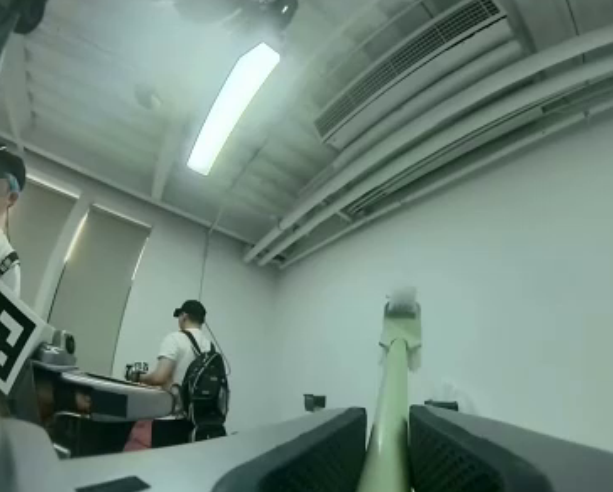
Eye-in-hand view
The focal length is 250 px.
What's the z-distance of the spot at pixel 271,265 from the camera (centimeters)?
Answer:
342.3 cm
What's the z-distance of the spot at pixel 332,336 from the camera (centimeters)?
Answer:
206.8 cm
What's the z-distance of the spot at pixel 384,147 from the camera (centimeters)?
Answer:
149.7 cm
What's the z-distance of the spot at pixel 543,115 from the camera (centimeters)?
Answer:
102.6 cm
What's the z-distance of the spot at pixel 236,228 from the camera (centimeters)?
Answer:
314.8 cm
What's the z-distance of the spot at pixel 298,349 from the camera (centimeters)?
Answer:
242.6 cm
